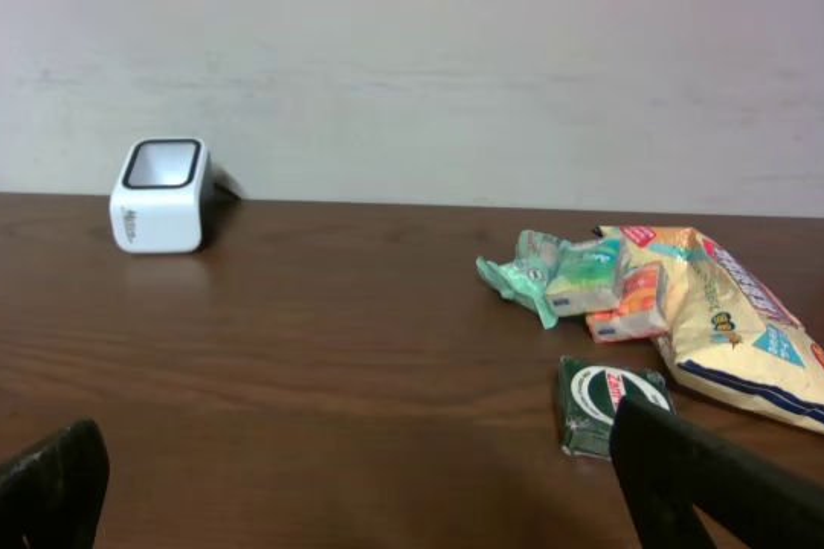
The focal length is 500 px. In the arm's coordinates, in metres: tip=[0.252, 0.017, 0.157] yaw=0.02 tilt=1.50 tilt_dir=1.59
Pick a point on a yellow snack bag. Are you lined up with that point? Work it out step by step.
Yellow snack bag: at (740, 330)
Spot straight below the gripper: below the picture
Gap right in the picture ≈ 0.251 m
Gap up in the picture ≈ 0.192 m
Picture right, in the arm's axes = (cos(yaw), sin(yaw)) = (cos(0.02), sin(0.02)) = (1.000, 0.020)
Picture up, in the arm's axes = (-sin(yaw), cos(yaw)) = (-0.020, 1.000)
Move = gap right × picture right + gap up × picture up = 0.251 × (1.000, 0.020) + 0.192 × (-0.020, 1.000) = (0.247, 0.197) m
New position = tip + move = (0.252, 0.017) + (0.247, 0.197) = (0.499, 0.214) m
Distance to move = √(0.247² + 0.197²) = 0.316 m
Lined up (within 0.02 m)? 0.316 ≥ 0.02, so no
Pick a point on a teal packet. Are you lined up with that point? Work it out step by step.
Teal packet: at (543, 273)
Spot straight below the gripper: below the picture
Gap right in the picture ≈ 0.166 m
Gap up in the picture ≈ 0.301 m
Picture right, in the arm's axes = (cos(yaw), sin(yaw)) = (cos(0.02), sin(0.02)) = (1.000, 0.020)
Picture up, in the arm's axes = (-sin(yaw), cos(yaw)) = (-0.020, 1.000)
Move = gap right × picture right + gap up × picture up = 0.166 × (1.000, 0.020) + 0.301 × (-0.020, 1.000) = (0.160, 0.304) m
New position = tip + move = (0.252, 0.017) + (0.160, 0.304) = (0.412, 0.321) m
Distance to move = √(0.160² + 0.304²) = 0.344 m
Lined up (within 0.02 m)? 0.344 ≥ 0.02, so no
